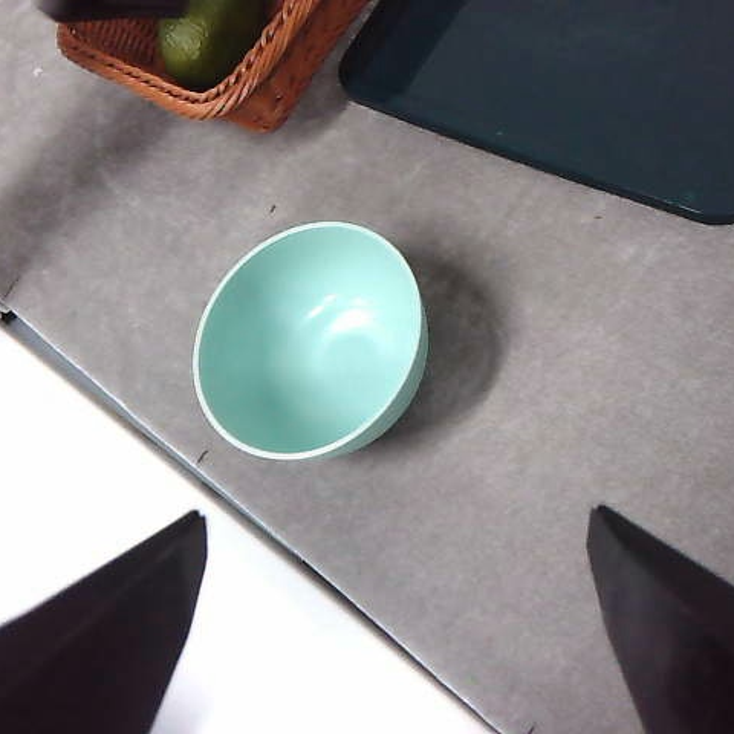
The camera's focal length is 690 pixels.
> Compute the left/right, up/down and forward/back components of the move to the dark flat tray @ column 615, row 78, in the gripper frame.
0.115 m right; 0.081 m up; 0.293 m forward
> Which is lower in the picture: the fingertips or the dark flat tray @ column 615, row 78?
the fingertips
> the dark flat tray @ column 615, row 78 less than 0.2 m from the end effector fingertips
no
